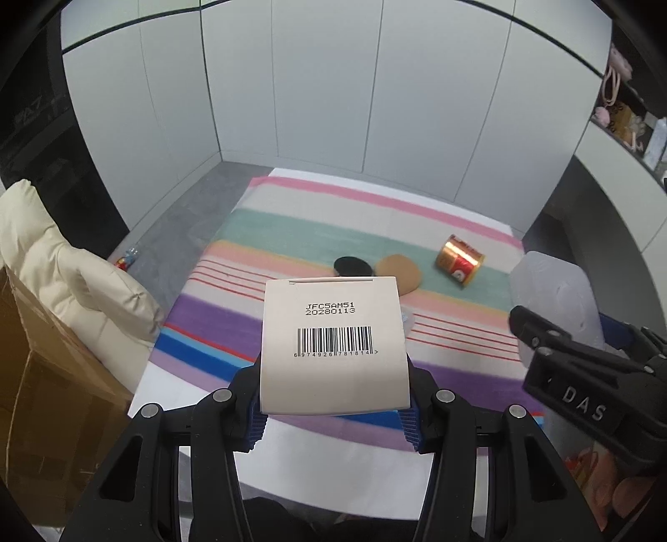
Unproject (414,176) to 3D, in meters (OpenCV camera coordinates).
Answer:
(0.387, -0.492, 1.091)

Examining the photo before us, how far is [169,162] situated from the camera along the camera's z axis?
1.011 m

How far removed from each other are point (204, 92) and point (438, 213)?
1373 millimetres

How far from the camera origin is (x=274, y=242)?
39.5cm

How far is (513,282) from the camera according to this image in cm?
15.2

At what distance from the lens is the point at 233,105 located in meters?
1.060

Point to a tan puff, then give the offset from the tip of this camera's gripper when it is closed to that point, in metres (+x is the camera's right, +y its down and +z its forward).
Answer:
(402, 269), offset (0.102, -0.052, 0.228)

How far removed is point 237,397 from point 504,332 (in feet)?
1.258

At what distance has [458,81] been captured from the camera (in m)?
0.657

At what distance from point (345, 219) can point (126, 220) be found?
1.102 meters

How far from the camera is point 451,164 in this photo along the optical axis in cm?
96.3

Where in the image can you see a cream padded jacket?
[63,267]

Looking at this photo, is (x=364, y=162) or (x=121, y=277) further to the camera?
(x=364, y=162)

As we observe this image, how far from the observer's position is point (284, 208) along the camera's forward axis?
44.3 centimetres

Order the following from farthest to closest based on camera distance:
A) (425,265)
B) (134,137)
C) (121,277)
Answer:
(134,137)
(425,265)
(121,277)

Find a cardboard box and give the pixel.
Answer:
(46,375)

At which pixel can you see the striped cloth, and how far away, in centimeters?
(292, 234), 40.7 centimeters

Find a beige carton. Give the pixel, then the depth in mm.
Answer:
[334, 346], 85 mm

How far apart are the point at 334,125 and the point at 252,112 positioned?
0.459 meters

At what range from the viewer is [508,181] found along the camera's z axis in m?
0.888

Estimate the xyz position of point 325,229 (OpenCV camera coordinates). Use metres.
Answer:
(-0.011, -0.086, 0.416)

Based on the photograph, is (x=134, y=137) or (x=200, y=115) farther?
(x=200, y=115)
